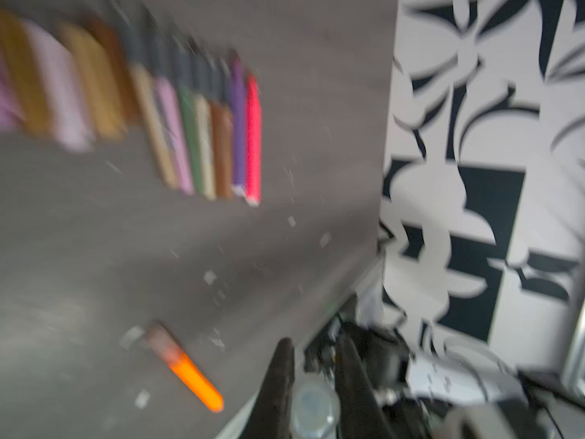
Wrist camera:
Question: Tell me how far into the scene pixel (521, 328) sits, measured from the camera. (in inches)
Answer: 24.5 inches

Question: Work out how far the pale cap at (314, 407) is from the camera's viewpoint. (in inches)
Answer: 2.6 inches

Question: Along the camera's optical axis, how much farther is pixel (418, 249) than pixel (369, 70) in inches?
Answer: 9.0 inches

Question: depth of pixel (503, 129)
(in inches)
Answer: 21.4 inches

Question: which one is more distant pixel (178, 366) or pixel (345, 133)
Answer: pixel (345, 133)

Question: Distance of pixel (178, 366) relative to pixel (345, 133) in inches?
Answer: 15.3 inches

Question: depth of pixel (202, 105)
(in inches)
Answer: 9.1 inches

